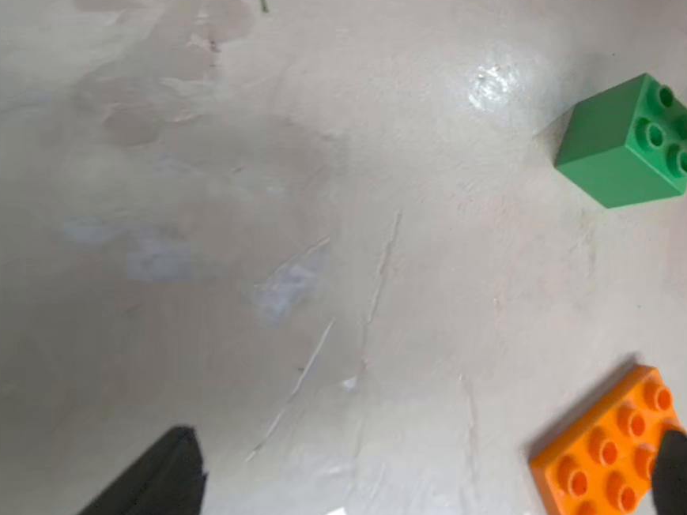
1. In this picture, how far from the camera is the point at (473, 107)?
19.1cm.
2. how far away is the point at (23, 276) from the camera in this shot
15.1cm.
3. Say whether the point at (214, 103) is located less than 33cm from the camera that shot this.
Yes.
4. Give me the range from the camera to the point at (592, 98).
19.5cm.
